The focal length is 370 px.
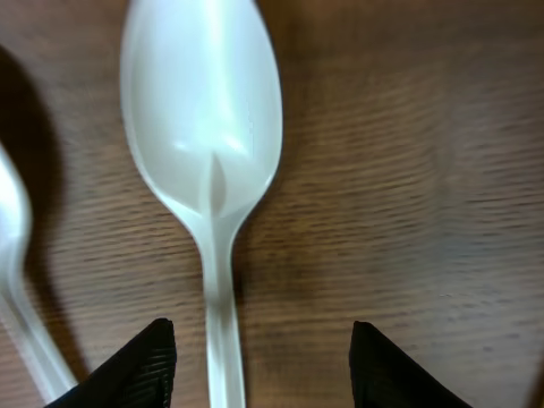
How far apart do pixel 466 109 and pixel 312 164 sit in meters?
0.043

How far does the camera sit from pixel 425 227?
10.6cm

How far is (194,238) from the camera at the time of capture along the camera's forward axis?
10.5cm

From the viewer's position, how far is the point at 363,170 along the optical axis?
4.00 inches

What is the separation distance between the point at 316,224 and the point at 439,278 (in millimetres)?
41

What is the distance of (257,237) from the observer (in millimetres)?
105

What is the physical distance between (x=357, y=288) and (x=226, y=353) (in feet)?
0.147

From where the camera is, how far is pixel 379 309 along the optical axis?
112 mm

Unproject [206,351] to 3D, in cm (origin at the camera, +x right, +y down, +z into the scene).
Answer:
(-2.0, 4.6, 11.4)

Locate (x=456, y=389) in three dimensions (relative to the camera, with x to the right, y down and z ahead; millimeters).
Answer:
(60, 60, 121)

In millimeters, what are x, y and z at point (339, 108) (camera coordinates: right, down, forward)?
(18, -25, 97)

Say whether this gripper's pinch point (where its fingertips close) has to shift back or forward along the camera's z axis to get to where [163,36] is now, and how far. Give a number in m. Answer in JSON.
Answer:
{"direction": "back", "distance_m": 0.020}

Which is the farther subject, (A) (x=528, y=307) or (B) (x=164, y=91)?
(A) (x=528, y=307)

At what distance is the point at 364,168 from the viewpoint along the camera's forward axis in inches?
4.00

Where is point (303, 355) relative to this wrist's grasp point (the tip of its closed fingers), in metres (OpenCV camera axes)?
(0.013, 0.013, 0.021)

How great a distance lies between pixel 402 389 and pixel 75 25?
108 millimetres

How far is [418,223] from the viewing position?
106 millimetres

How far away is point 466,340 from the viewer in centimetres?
11.6

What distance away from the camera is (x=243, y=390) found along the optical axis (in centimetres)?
11.7

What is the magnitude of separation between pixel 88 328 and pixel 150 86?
0.077m

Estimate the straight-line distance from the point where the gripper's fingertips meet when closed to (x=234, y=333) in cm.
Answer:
2.0

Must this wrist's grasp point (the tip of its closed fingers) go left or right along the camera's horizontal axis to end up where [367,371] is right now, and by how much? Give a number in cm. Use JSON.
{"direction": "right", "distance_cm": 2.4}

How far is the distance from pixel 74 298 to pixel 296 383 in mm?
74

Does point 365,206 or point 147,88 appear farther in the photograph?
point 365,206

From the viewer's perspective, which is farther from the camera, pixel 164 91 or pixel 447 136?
pixel 447 136
